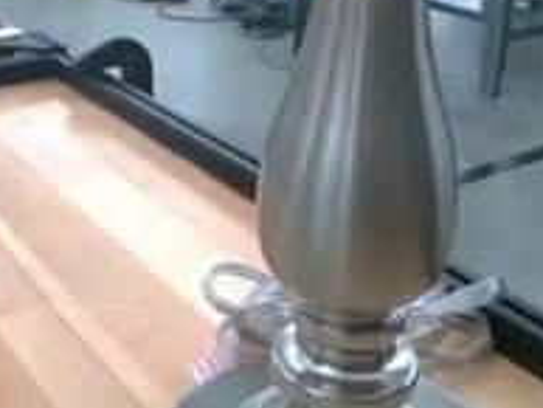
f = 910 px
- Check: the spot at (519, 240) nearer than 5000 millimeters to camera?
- Yep
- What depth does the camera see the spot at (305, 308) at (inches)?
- Close to 11.5 inches.
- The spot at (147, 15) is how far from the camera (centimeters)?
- It's about 387.9 centimeters away.
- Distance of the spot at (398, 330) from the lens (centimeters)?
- 29.8 centimeters, roughly.
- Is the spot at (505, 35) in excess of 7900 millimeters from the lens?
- Nope
